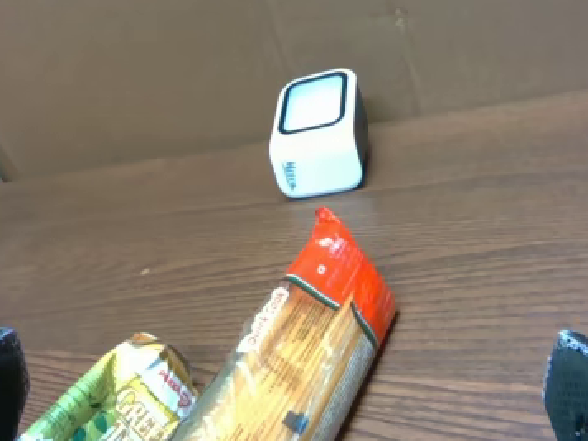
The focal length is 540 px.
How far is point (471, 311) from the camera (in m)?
0.342
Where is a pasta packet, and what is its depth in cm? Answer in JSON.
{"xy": [268, 415], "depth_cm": 26.6}
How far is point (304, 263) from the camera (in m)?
0.340
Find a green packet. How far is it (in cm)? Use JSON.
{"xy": [118, 412], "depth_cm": 31.4}
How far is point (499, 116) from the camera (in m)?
0.567
